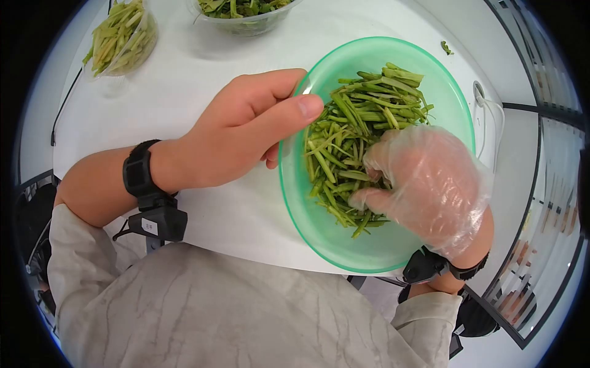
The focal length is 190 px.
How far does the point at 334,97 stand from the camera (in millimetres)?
171

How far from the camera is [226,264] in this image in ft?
0.79

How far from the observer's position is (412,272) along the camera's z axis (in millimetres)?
153

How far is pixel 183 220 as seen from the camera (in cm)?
15.1

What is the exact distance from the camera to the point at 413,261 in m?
0.16

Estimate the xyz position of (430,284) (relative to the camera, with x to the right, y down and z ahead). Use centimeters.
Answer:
(20.7, 15.1, 23.1)

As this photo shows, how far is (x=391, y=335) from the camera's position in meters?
0.19

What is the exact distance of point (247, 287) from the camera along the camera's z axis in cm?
21.7

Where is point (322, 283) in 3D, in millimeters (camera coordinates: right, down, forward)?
(28, 139, 263)

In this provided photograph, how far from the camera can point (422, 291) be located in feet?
0.81

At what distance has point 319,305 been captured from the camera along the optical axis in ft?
0.69
